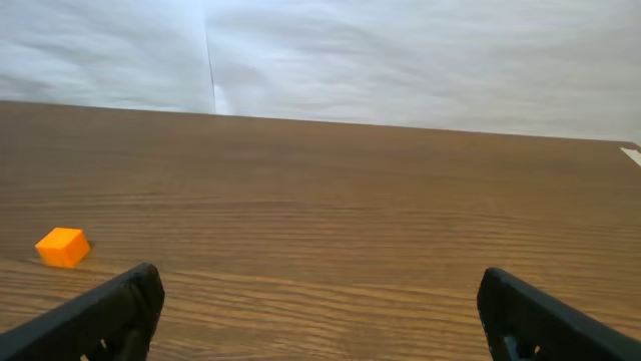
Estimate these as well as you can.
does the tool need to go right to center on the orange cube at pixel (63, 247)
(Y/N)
N
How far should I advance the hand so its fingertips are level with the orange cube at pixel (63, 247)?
approximately 162 millimetres
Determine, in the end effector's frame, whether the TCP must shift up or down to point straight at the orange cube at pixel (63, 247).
down
